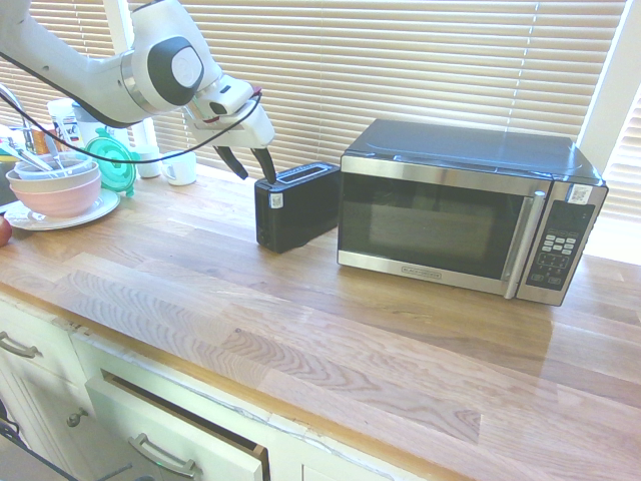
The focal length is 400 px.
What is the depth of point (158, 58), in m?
0.522
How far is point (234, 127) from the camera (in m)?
0.687
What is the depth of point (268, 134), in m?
0.674
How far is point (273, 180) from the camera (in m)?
0.777
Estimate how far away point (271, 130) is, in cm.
67.8
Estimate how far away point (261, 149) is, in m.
0.719
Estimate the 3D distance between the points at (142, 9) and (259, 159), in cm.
28.5
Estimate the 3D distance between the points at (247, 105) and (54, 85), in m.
0.265
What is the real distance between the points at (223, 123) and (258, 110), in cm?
8.2
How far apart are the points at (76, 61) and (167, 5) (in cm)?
14.8
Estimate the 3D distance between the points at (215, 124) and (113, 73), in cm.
19.7
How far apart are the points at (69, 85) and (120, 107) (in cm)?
6.5
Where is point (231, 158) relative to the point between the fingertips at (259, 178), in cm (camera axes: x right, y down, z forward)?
-5.4, -3.8, -1.6
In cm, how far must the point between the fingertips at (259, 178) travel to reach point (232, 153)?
7.2
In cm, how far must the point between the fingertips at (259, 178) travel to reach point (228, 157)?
7.4
